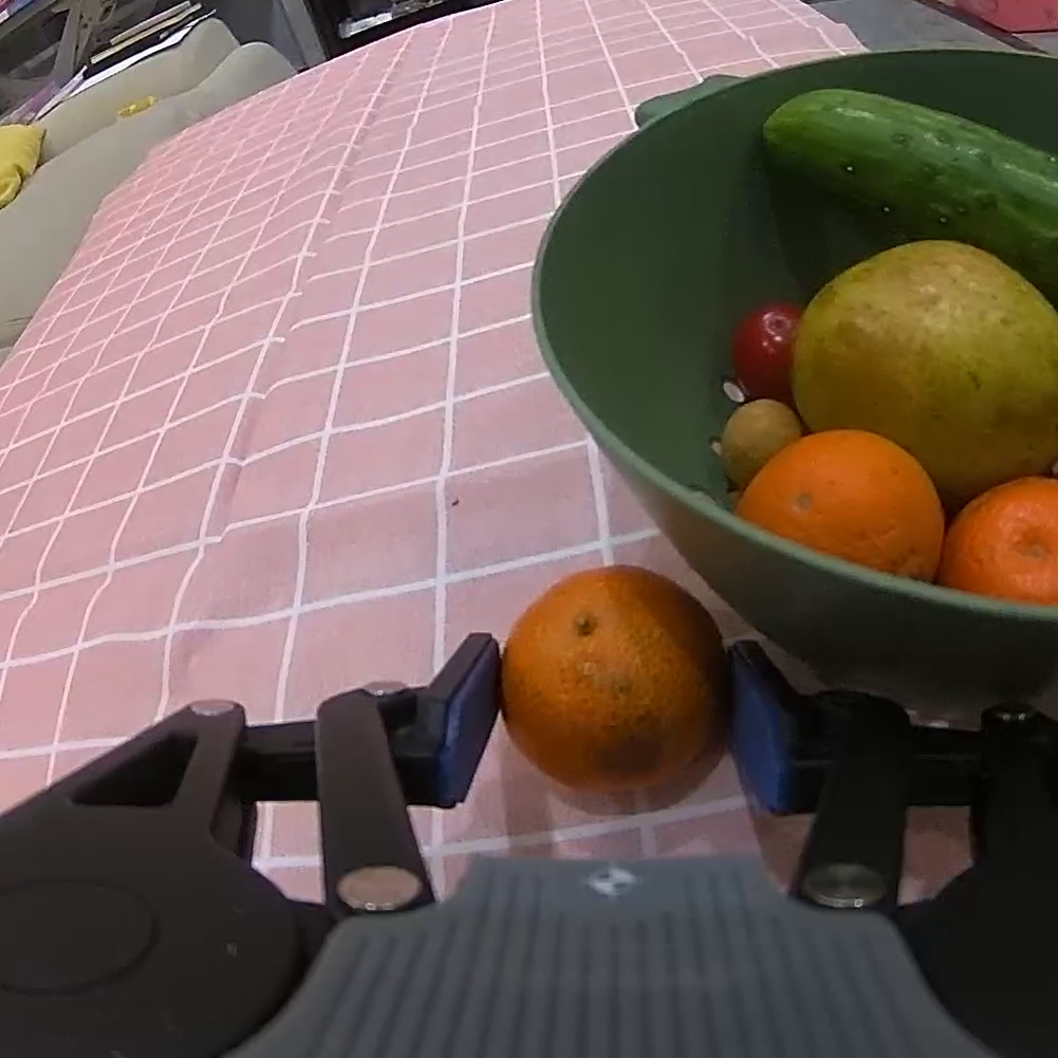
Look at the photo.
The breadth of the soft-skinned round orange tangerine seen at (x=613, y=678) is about 0.038 m.
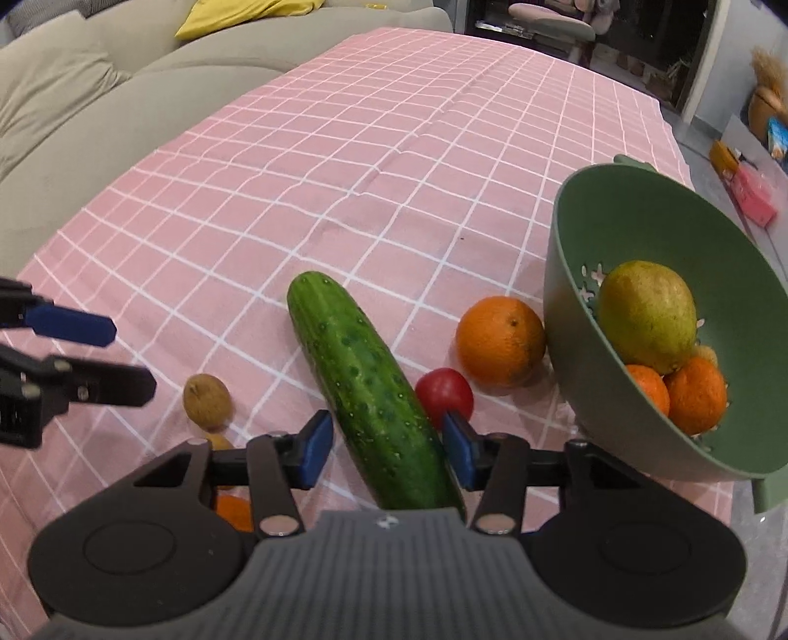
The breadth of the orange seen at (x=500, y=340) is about 0.047 m.
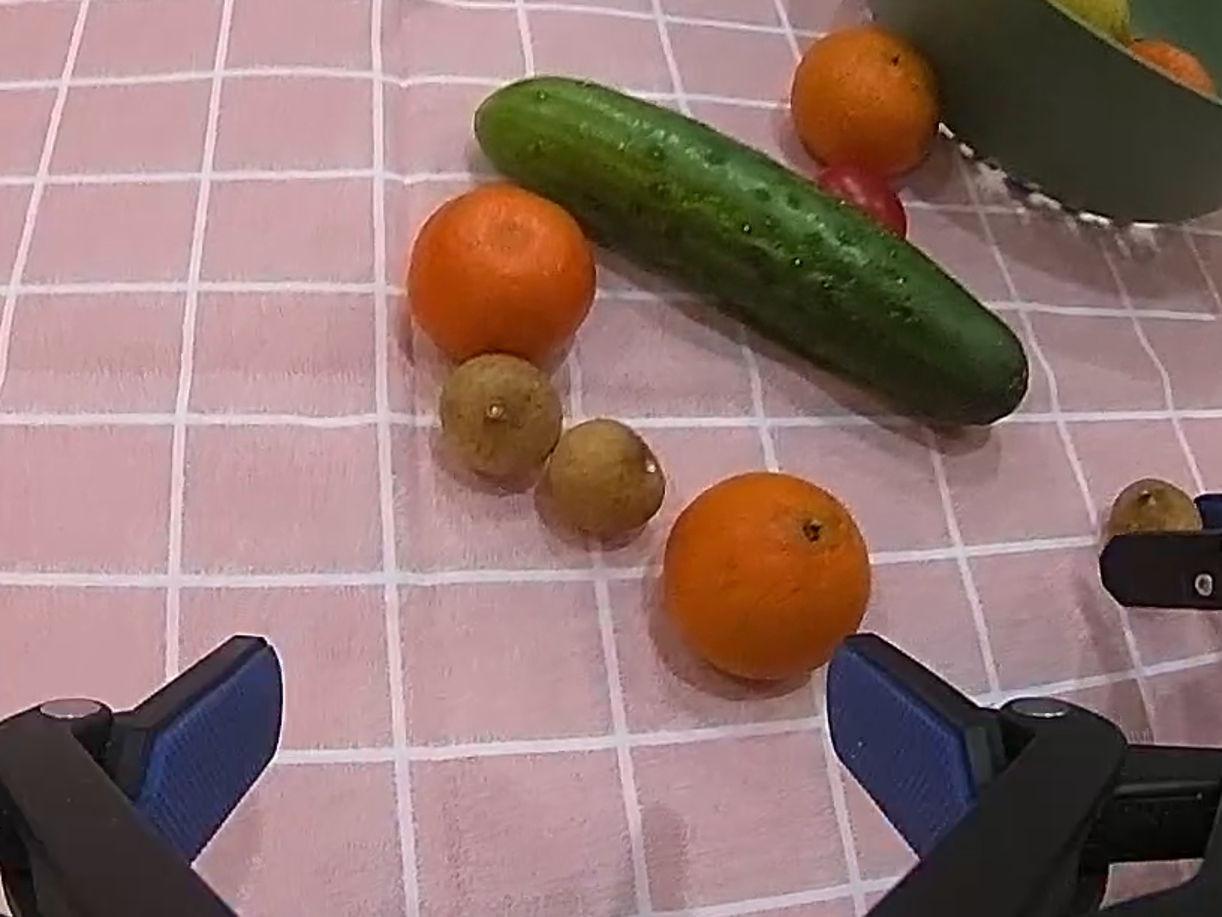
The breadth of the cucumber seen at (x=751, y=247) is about 0.040 m.
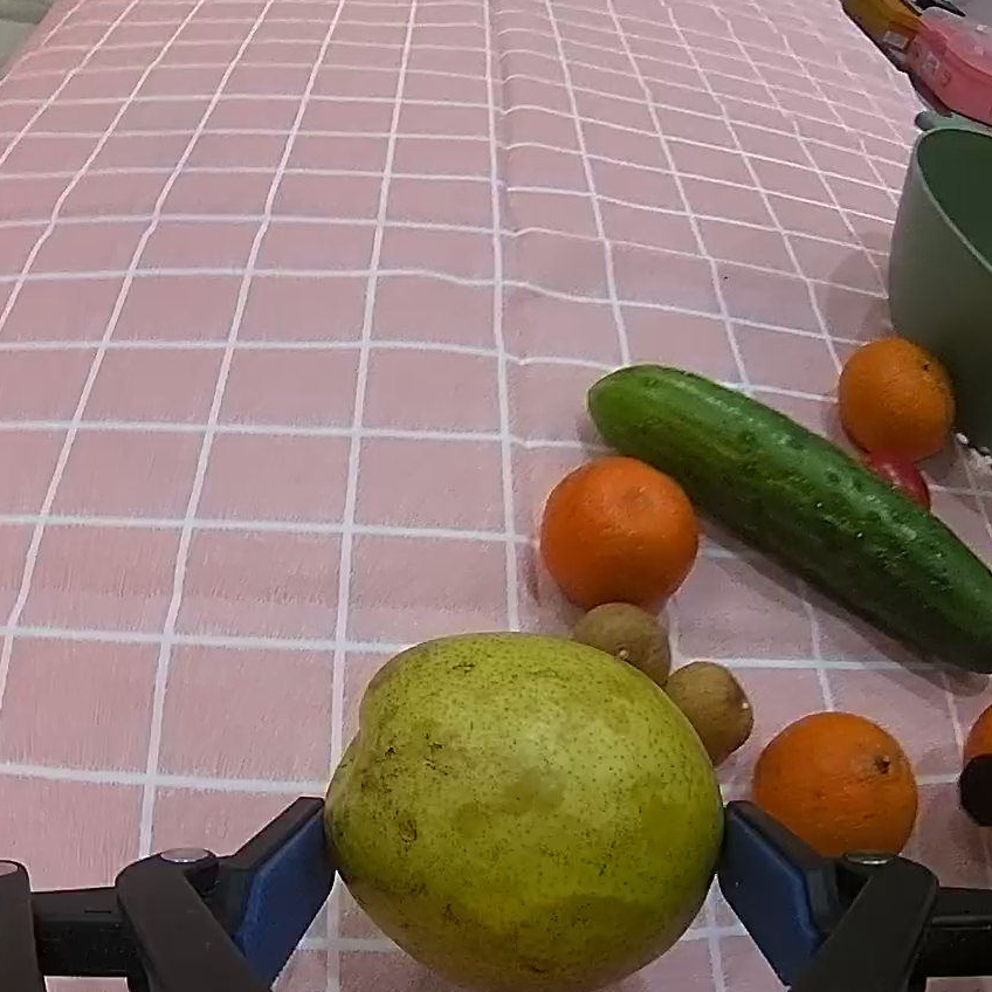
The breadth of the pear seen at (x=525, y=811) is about 0.060 m.
